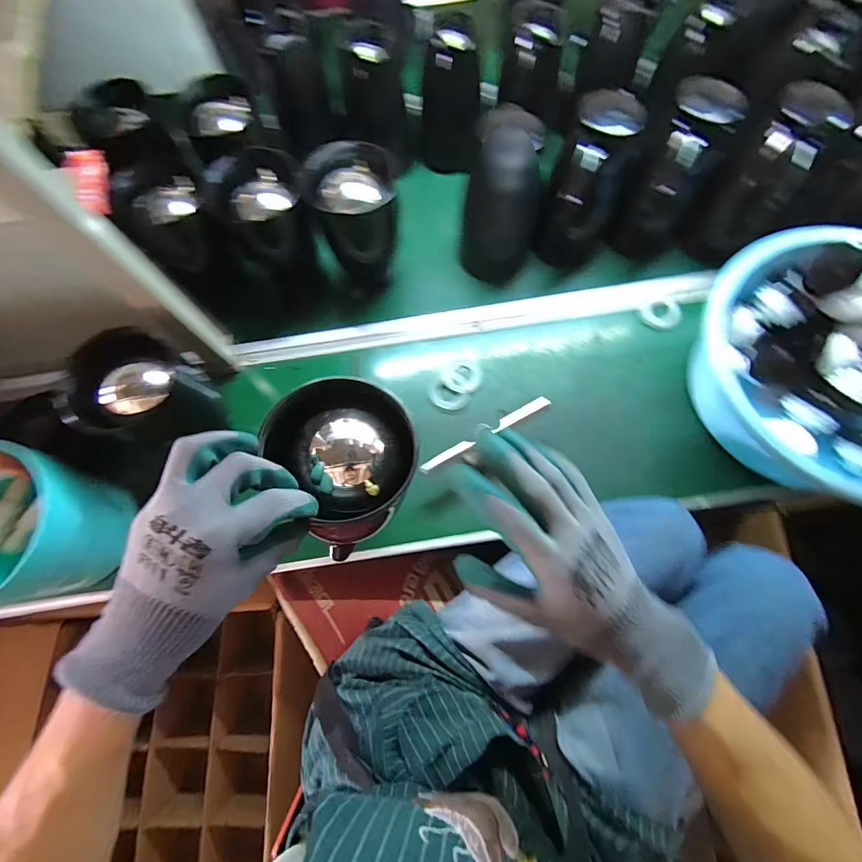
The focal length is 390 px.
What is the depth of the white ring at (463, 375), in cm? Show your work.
Endpoints: (439, 378), (482, 378)
Physical span ≈ 6.9 cm
Span in the image = 482 - 439 = 43 px
Depth = focal length × physical span / span in the image = 390 × 6.9 / 43 = 62.6 cm
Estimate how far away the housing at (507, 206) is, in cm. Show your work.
Endpoints: (518, 107), (485, 283)
Physical span ≈ 27.0 cm
Span in the image = √((518 - 485)² + (283 - 107)²) = 179 px
Depth = focal length × physical span / span in the image = 390 × 27.0 / 179 = 58.8 cm
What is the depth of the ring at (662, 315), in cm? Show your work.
Endpoints: (638, 314), (682, 314)
Physical span ≈ 7.4 cm
Span in the image = 682 - 638 = 44 px
Depth = focal length × physical span / span in the image = 390 × 7.4 / 44 = 65.6 cm
